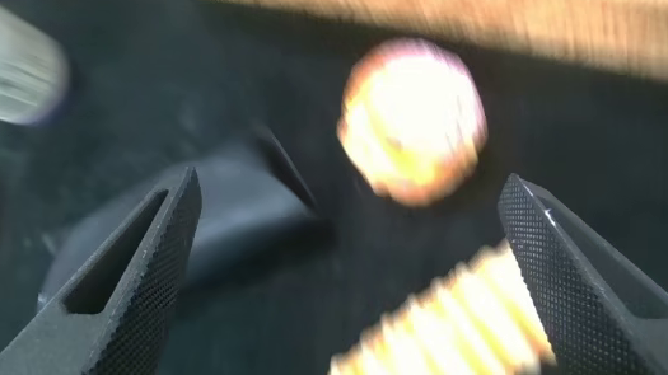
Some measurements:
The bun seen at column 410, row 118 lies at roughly 197 millimetres from the camera.
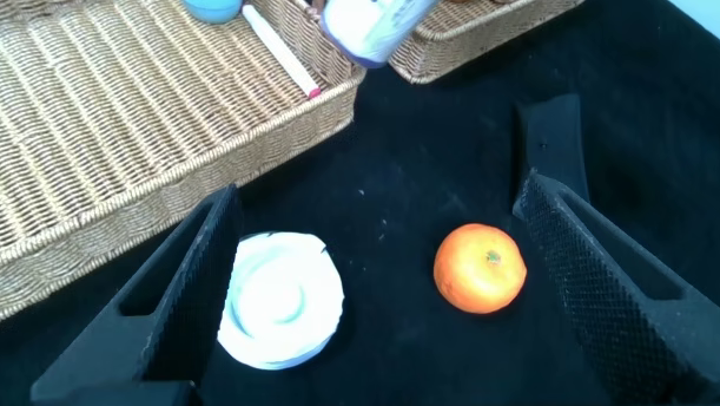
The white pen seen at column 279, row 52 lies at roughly 416 millimetres from the camera.
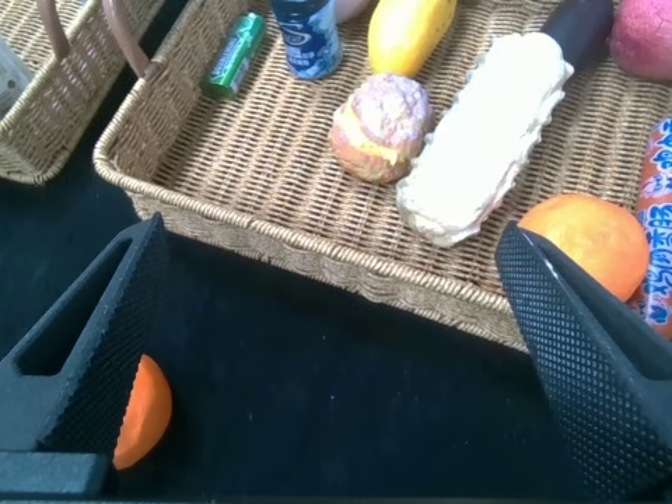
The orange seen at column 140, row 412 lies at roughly 261 millimetres from the camera.
